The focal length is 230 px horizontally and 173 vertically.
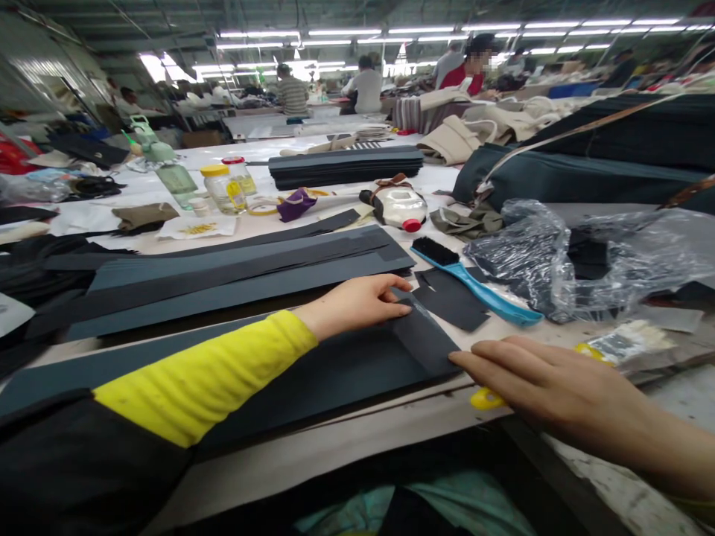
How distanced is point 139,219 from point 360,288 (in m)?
0.649

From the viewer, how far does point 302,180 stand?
2.232ft

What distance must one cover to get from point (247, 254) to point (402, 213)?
29.4 cm

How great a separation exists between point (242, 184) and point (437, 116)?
1118 millimetres

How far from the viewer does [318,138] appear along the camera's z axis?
55.70 inches

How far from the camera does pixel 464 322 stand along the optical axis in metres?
0.309

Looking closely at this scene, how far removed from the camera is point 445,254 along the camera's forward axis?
38.2cm

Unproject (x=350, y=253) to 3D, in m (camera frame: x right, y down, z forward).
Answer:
(-0.013, -0.029, 0.362)

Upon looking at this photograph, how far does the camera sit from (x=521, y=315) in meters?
0.302

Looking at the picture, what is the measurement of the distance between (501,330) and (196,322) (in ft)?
1.294

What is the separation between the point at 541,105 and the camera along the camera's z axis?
1124mm

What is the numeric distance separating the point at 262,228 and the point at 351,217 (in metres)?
0.203

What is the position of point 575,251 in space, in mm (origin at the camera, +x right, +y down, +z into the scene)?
(319, -32, 378)

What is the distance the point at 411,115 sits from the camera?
4.602 ft

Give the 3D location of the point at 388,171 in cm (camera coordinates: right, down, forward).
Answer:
(8.8, -38.3, 71.5)

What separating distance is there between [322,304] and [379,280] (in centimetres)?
7.2

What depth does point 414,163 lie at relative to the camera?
71.8cm

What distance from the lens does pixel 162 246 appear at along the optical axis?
1.482 ft
